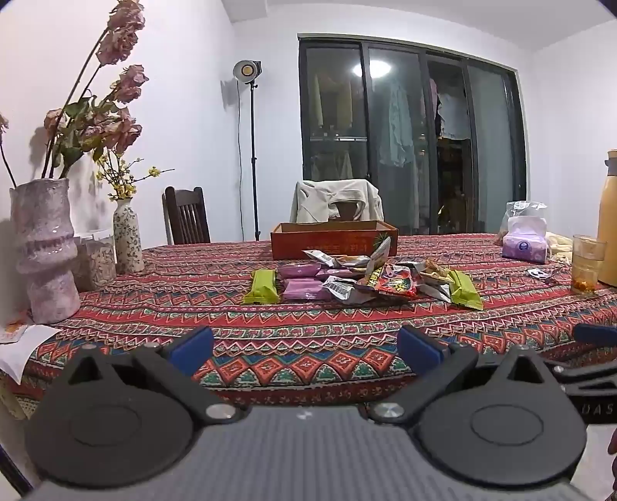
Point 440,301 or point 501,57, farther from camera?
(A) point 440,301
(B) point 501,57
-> B
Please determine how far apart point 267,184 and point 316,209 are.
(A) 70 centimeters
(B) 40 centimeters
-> A
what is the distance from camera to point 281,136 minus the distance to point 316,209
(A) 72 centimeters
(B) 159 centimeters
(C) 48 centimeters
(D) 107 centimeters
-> C
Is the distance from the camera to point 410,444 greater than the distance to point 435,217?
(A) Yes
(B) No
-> B
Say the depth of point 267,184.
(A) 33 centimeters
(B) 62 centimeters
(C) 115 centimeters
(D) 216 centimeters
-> D
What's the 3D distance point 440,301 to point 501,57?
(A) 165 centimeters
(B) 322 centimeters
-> B
